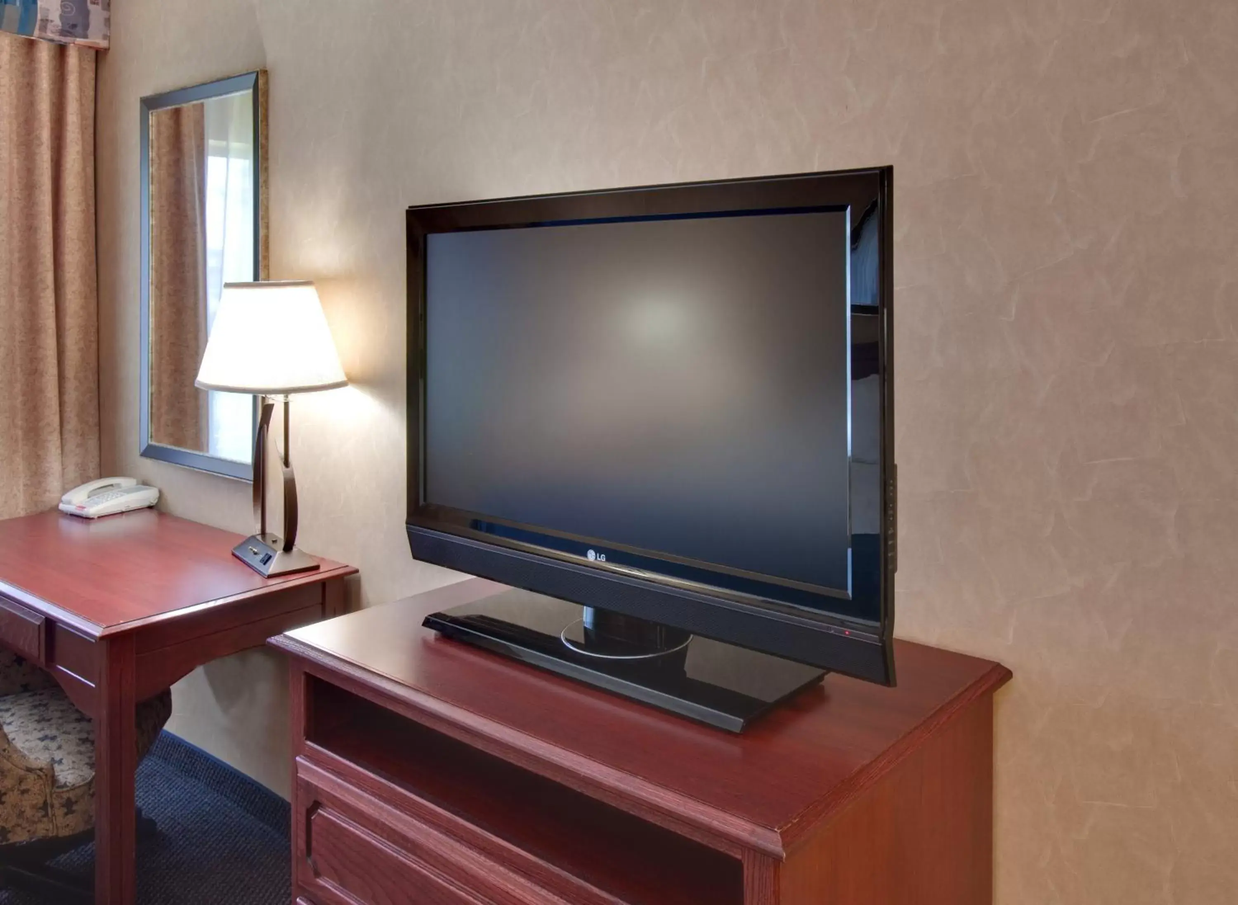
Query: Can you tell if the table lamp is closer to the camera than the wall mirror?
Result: Yes
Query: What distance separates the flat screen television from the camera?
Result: About 202 cm
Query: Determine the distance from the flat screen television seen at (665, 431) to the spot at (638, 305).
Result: About 19 cm
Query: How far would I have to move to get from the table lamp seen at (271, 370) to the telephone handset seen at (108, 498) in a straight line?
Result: About 95 cm
